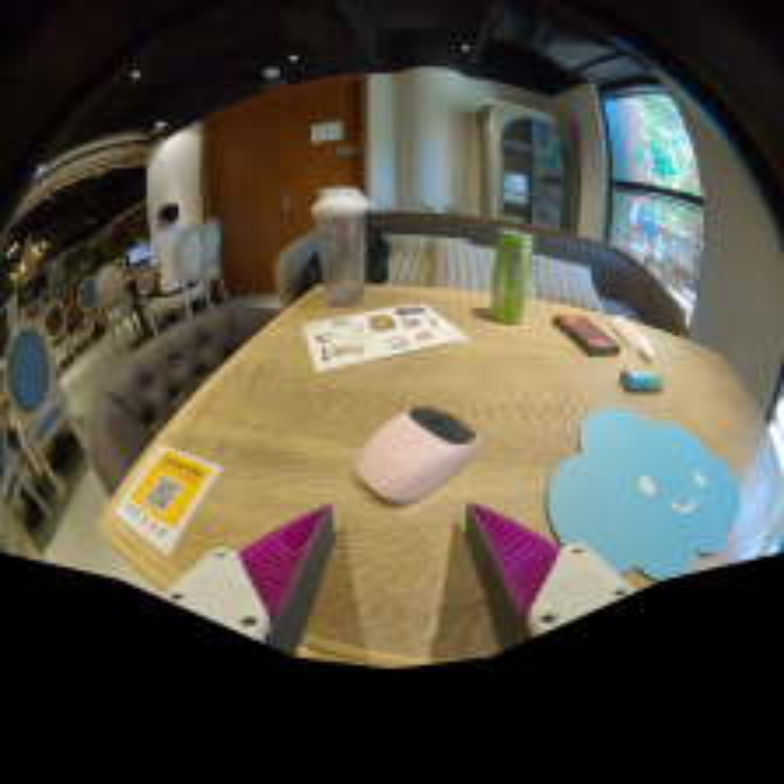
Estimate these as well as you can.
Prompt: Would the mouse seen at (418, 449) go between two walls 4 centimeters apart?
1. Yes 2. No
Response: 2

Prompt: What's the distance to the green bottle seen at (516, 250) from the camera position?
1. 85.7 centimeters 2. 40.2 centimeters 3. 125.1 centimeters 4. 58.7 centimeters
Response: 2

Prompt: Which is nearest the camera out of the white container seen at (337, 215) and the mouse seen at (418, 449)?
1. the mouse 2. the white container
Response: 1

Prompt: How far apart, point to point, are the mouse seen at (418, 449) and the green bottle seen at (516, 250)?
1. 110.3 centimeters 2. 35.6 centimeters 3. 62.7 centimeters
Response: 2

